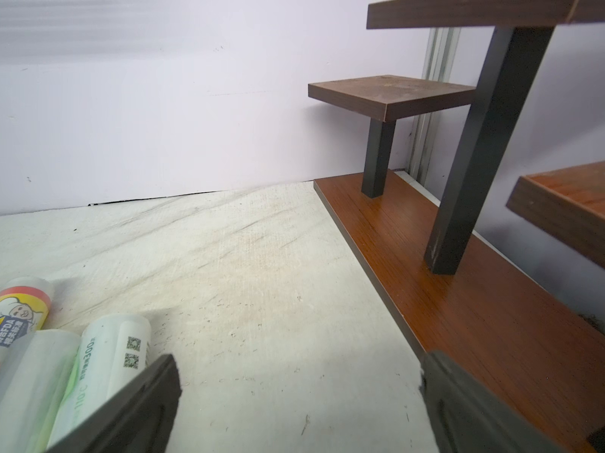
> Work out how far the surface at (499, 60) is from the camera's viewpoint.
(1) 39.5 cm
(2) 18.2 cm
(2) 18.2 cm
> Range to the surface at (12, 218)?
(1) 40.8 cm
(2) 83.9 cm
(1) 40.8 cm
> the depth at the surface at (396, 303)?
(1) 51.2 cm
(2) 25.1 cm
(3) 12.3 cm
(2) 25.1 cm
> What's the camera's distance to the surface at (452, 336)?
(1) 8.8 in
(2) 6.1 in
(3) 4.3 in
(1) 8.8 in
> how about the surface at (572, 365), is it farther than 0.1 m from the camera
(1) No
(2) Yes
(2) Yes
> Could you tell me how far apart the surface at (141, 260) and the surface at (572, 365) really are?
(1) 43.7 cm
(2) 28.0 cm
(1) 43.7 cm
